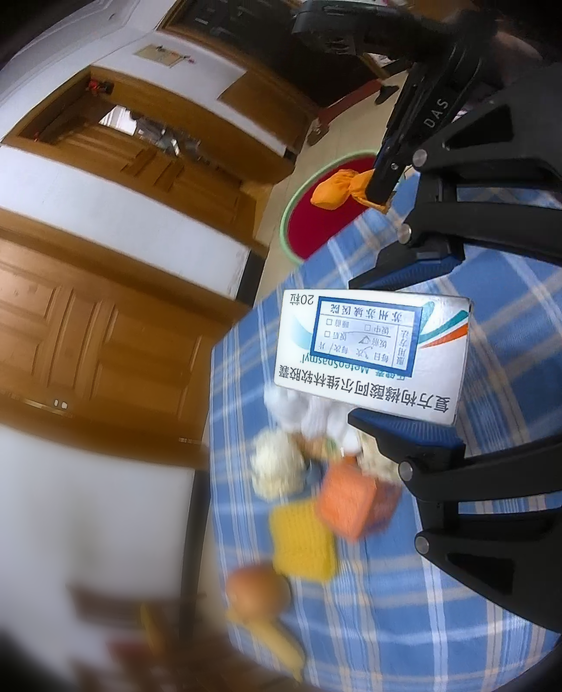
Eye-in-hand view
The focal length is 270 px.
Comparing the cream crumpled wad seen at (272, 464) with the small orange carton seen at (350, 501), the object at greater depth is the cream crumpled wad.
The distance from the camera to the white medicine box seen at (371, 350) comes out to 4.0 inches.
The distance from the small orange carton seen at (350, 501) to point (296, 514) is 3.5 inches.
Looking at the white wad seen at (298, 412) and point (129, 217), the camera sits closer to the white wad seen at (298, 412).
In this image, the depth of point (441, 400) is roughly 3.3 inches.
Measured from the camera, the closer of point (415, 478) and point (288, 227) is point (415, 478).
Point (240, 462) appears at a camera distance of 13.0 inches.
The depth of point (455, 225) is 2.0 inches.
